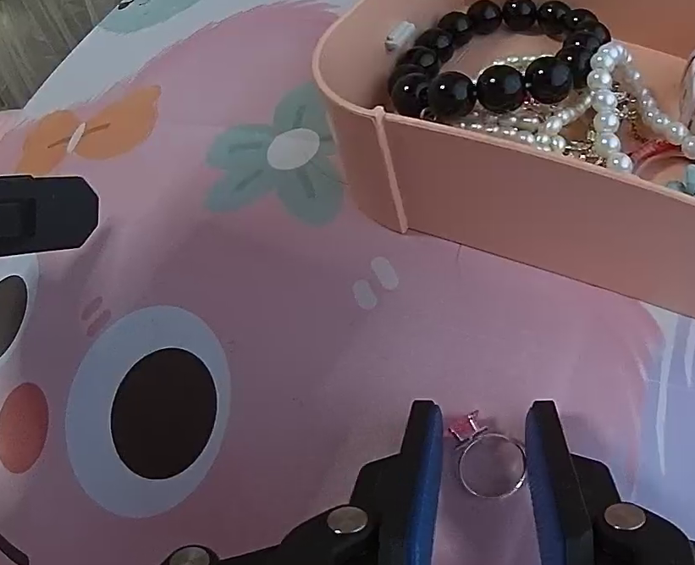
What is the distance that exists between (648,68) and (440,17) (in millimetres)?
89

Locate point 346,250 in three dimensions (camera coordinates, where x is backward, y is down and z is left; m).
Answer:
(-0.161, -0.010, 0.000)

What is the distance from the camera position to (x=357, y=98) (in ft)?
0.536

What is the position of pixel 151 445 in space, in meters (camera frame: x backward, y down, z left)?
(-0.146, 0.047, 0.062)

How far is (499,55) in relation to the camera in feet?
0.624

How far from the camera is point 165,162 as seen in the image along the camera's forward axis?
208 mm

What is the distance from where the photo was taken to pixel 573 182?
0.106 m

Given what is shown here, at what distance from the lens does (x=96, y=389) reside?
16.1cm

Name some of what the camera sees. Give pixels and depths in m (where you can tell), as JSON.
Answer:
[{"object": "pink tray", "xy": [626, 238], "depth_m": 0.112}, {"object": "tabletop", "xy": [289, 357], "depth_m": 0.148}, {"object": "silver ring", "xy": [490, 462]}]

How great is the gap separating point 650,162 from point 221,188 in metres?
0.152

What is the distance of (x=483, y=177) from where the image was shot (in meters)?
0.121

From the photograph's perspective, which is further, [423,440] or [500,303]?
[500,303]

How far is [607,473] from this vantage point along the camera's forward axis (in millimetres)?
84

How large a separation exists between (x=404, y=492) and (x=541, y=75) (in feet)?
0.400

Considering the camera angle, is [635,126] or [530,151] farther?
[635,126]

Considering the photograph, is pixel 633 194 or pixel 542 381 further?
pixel 542 381

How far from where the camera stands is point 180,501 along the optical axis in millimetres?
135

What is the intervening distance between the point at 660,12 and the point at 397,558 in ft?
0.691
